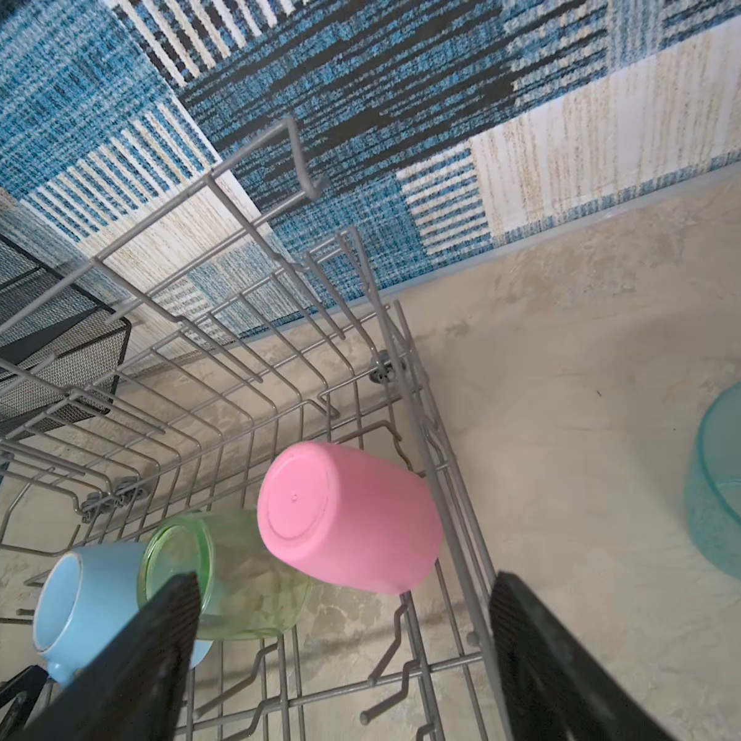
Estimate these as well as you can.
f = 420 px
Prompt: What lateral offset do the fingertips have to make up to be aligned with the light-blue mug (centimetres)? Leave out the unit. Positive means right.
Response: -15.7

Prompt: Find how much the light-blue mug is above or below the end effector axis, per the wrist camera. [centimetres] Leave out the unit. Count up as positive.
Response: -15.4

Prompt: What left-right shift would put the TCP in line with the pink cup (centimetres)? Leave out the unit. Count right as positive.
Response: 0.4

